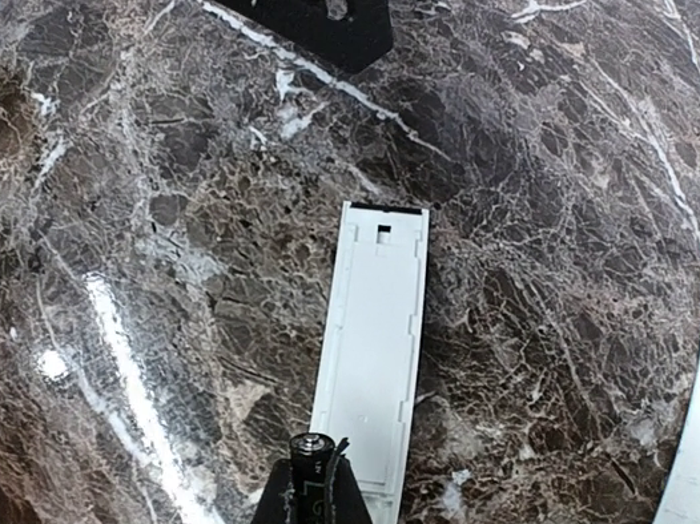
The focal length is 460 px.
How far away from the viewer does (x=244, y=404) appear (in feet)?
0.49

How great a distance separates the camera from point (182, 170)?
18.5 centimetres

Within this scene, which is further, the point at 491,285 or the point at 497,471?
the point at 491,285

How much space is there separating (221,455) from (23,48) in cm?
28.7

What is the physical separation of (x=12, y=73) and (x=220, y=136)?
171 millimetres

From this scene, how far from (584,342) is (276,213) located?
13.0 centimetres

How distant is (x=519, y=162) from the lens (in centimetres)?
18.7

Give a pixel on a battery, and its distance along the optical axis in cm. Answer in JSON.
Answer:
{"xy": [316, 442], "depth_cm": 9.4}

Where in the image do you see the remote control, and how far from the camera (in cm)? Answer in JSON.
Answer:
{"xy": [374, 338], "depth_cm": 13.5}

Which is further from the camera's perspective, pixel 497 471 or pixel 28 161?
pixel 28 161

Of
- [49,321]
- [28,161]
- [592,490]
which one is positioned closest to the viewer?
[592,490]

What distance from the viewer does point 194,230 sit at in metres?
0.17

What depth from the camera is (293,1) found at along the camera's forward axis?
0.09 metres

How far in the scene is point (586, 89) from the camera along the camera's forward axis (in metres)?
0.21

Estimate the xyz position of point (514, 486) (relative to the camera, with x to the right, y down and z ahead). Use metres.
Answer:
(0.058, 0.077, 0.138)

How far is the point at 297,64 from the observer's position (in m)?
0.21

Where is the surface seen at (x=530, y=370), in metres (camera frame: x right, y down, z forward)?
(0.065, 0.039, 0.154)

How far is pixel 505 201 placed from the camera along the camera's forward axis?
180 millimetres

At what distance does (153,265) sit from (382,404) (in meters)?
0.10
